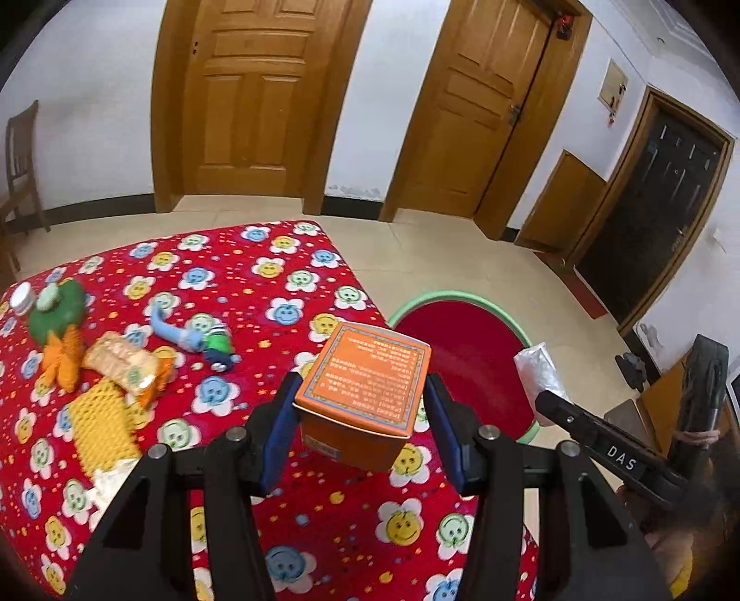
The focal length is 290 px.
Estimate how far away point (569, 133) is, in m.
1.320
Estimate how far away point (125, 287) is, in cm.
23.7
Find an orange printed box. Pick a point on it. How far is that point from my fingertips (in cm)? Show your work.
Where the fingertips would meet: at (366, 380), depth ≈ 13.1 cm
Orange printed box: at (358, 399), depth ≈ 9.9 cm
Ahead = object depth − fingertip depth = 9.9 − 13.1 = -3.2 cm
Right of the fingertips ≈ -0.3 cm
Down from the fingertips ≈ -0.1 cm
Total distance = √(ahead² + right² + down²) = √((-3.2)² + (-0.3)² + (-0.1)²) = 3.2 cm
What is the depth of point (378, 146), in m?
1.310
